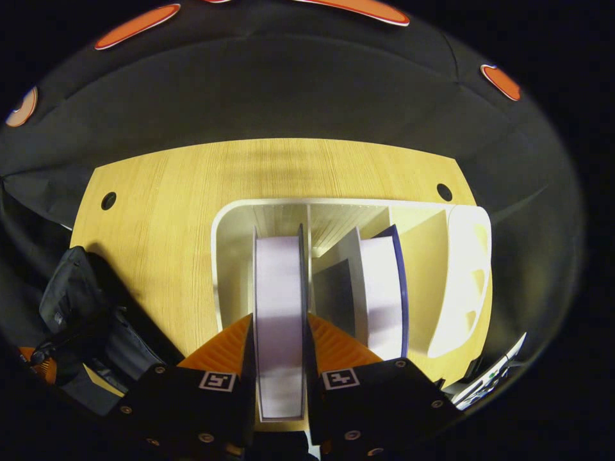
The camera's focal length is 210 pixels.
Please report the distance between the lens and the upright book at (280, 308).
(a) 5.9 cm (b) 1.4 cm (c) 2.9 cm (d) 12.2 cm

d

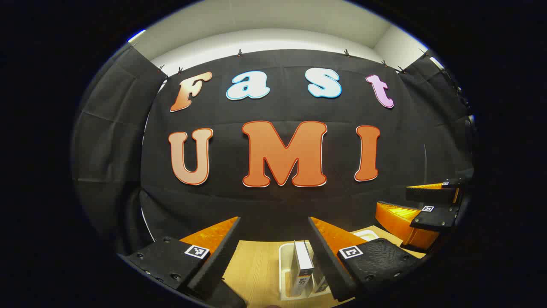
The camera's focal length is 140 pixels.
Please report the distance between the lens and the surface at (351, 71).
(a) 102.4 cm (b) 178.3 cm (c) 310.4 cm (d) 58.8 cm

d

